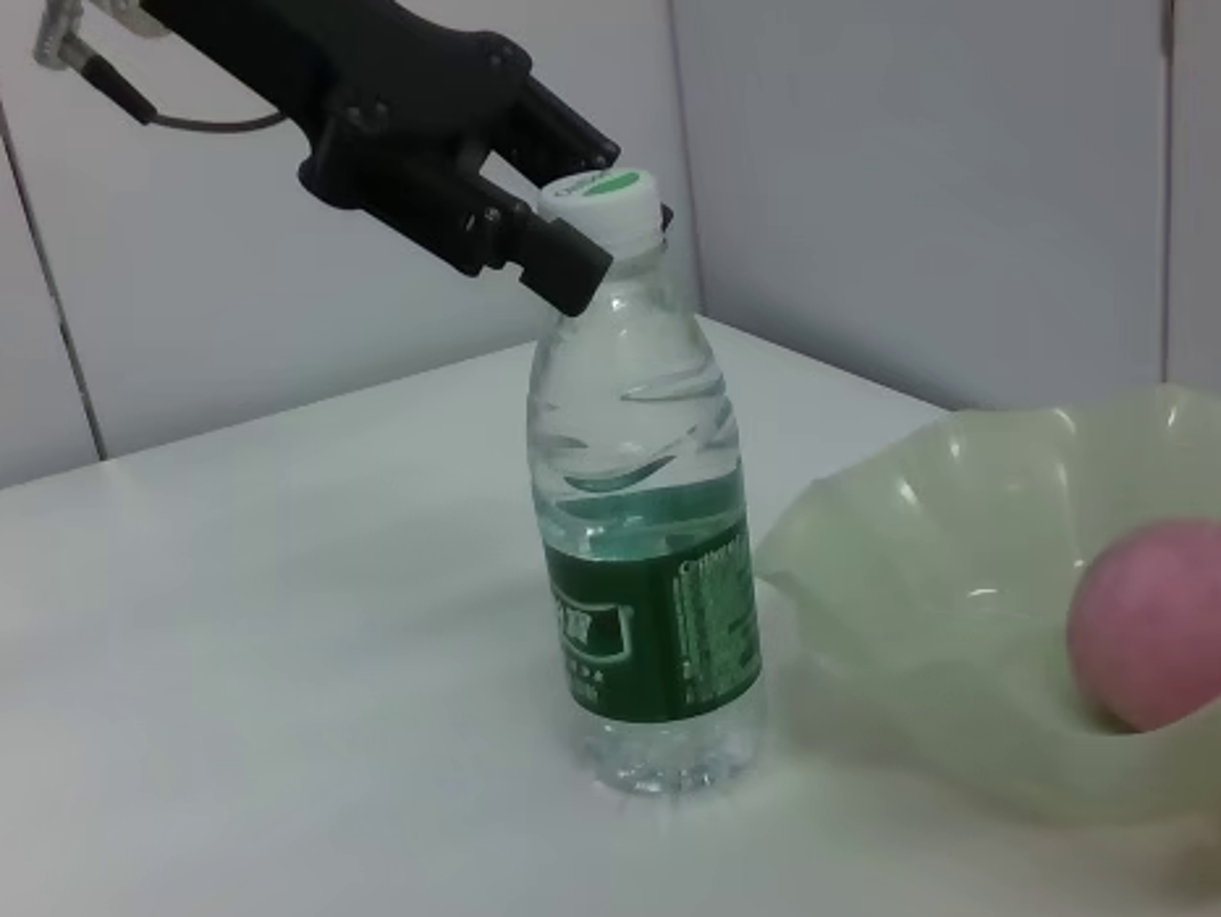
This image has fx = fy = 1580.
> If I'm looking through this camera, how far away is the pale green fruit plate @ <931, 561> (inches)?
21.2 in
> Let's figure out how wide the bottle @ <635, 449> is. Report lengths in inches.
2.3 in
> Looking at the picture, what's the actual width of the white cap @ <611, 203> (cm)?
2.0 cm
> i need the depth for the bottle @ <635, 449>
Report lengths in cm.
42.9 cm
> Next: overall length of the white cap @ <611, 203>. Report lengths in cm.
3.1 cm
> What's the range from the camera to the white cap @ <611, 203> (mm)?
408 mm
